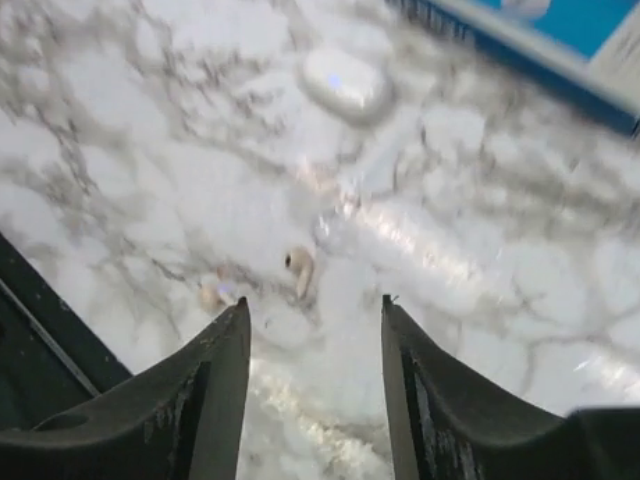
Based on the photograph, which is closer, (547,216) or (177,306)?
(547,216)

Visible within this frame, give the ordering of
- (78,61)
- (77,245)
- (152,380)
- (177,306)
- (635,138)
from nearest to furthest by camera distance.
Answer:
(152,380)
(635,138)
(177,306)
(77,245)
(78,61)

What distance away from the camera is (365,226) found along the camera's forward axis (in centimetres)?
34.6

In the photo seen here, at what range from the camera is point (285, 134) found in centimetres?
38.1

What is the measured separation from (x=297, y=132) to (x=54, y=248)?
0.206 m

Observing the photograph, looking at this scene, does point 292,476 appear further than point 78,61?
No

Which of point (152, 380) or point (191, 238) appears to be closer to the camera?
point (152, 380)

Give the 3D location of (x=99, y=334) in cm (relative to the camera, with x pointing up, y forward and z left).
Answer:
(-6.7, 38.7, 15.5)

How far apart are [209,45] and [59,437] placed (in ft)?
1.315

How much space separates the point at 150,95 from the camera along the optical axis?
427 millimetres

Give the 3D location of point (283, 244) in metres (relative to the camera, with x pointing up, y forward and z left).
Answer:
(-0.003, 0.361, 0.024)

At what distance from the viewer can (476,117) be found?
0.342 meters

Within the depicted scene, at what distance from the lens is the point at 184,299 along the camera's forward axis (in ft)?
1.223

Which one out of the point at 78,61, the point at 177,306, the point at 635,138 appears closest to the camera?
the point at 635,138

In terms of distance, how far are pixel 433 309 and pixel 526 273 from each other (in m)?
0.057

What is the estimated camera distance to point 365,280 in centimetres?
33.8

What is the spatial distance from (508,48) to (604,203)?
10.7 cm

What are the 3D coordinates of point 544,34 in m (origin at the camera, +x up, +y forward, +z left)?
(0.119, 0.310, -0.130)

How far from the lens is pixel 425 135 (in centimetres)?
35.0

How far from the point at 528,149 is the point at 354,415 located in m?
0.190

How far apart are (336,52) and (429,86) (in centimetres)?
6.5

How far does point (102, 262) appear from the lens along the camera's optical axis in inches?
15.81

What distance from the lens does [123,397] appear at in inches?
3.50
